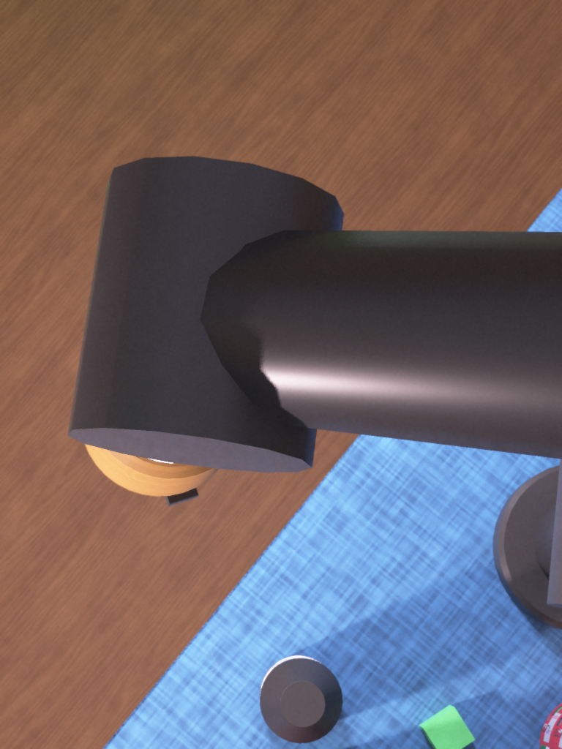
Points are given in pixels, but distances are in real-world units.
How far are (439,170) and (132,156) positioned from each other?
18.75 inches

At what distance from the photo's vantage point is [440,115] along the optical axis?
2.176 m

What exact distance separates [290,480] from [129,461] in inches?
54.98

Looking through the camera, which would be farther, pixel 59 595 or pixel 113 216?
pixel 59 595

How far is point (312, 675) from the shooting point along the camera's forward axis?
0.964 metres

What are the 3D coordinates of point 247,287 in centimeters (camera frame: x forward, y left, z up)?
(51.3, 1.2, 3.2)

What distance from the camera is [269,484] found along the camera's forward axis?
6.788ft

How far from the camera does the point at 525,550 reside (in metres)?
1.078

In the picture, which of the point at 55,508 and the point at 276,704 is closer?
the point at 276,704

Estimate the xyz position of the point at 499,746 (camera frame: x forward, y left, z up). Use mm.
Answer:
(1085, -170, -290)

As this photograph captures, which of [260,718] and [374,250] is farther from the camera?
[260,718]

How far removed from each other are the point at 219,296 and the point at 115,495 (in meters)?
1.574

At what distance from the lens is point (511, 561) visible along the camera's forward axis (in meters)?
1.076

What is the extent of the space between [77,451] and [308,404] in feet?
5.268

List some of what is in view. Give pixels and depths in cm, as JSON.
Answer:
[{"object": "cube", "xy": [447, 730], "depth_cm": 105.9}]

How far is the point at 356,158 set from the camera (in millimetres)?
2162

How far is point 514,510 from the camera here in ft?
3.554

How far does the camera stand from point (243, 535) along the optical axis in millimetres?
2055
